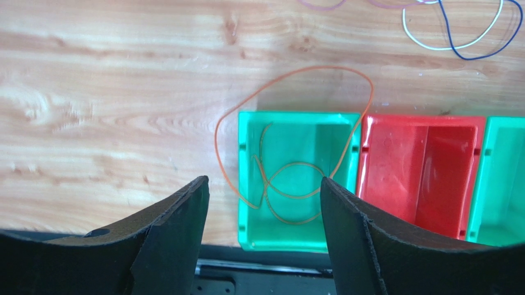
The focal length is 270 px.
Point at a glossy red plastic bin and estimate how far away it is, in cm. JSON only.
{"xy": [420, 150], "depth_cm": 34.0}
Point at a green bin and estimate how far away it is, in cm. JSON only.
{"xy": [305, 135], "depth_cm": 34.1}
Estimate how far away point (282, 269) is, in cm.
38.8
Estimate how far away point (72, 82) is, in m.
0.334
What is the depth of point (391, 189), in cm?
35.1
